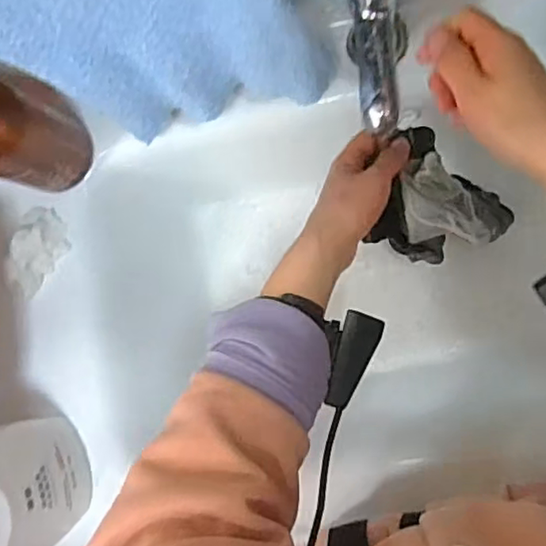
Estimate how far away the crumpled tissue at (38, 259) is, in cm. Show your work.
Endpoints: (60, 215), (8, 287)
Physical size ≈ 8.5 cm
Size in pixels = √((60 − 8)² + (287 − 215)²) = 89 px
Focal length ≈ 620 px
Distance = focal length × physical size ÷ size in pixels = 620 × 8.5 ÷ 89 = 59.2 cm
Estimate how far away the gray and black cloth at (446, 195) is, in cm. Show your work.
Endpoints: (392, 183), (514, 219)
Physical size ≈ 12.0 cm
Size in pixels = √((514 − 392)² + (219 − 183)²) = 127 px
Distance = focal length × physical size ÷ size in pixels = 620 × 12.0 ÷ 127 = 58.6 cm
